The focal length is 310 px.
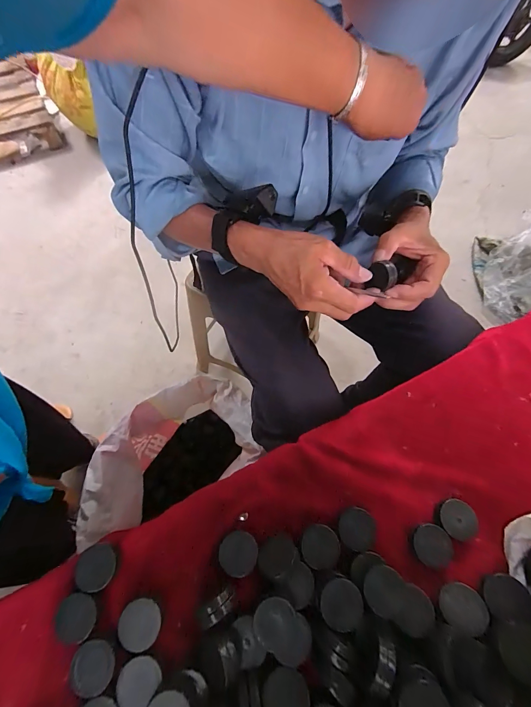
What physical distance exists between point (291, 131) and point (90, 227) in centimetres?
139.1

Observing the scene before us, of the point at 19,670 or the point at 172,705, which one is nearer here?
the point at 172,705

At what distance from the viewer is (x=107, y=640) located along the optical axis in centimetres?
23.4

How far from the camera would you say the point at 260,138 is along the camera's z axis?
377 mm

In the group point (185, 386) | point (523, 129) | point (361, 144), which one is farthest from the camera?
point (523, 129)

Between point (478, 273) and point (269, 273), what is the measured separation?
131.6 centimetres

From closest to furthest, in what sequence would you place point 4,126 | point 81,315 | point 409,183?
point 409,183 → point 81,315 → point 4,126

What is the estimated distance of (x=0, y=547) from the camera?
0.72m

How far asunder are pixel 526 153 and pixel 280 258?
2024mm

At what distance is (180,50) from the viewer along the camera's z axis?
0.687 feet

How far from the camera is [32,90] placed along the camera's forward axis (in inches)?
62.62

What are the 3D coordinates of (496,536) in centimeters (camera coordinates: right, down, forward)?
(20.2, 16.0, 26.7)

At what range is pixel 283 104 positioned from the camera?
33.7 centimetres

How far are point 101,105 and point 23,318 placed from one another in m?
1.16

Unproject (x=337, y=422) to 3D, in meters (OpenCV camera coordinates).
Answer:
(0.076, 0.074, 0.326)

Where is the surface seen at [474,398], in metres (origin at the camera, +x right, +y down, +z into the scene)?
(0.228, 0.049, 0.334)

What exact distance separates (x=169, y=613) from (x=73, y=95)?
75.22 inches

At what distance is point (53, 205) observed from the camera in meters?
1.47

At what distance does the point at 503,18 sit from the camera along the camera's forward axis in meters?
0.31

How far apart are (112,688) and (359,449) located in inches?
10.54

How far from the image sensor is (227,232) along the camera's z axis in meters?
0.36

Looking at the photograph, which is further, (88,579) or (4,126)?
(4,126)

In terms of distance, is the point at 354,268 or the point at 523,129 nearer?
the point at 354,268
